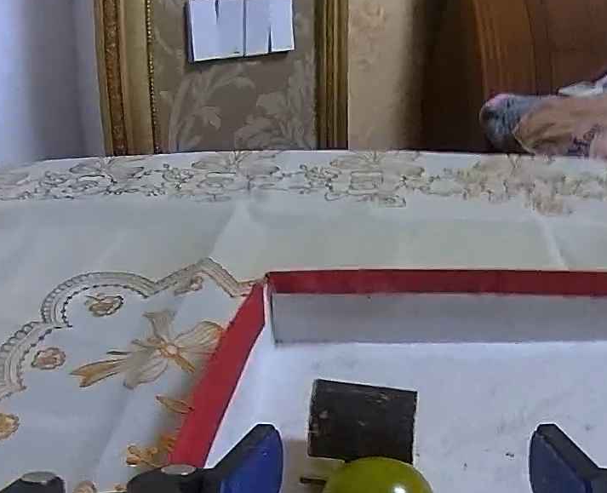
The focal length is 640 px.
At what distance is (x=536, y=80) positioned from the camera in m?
1.213

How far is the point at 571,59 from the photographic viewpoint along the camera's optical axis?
4.293 feet

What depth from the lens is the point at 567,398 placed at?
23.7 centimetres

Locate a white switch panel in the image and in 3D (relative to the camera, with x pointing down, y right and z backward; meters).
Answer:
(234, 25), at (-0.318, -0.106, -0.884)

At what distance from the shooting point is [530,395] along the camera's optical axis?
24.2cm

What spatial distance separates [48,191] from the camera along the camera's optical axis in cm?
51.5

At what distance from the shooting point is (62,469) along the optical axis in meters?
0.219

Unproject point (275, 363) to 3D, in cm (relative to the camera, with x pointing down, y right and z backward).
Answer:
(4.9, -1.3, -27.0)

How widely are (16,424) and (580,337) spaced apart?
0.253 metres

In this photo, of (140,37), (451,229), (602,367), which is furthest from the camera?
(140,37)

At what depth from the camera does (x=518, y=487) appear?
7.76 inches

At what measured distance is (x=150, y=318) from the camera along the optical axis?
31.9 cm

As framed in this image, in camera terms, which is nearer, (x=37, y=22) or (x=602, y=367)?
(x=602, y=367)

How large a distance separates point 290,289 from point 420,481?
0.128 metres

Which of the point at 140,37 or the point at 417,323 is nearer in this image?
the point at 417,323

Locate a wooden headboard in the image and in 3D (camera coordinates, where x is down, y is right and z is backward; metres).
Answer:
[567, 34], at (-0.487, 0.576, -1.293)

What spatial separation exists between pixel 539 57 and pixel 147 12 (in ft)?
2.668

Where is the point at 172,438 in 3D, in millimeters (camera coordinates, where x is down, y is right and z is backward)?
(70, -50, -228)

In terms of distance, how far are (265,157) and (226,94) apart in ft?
1.295
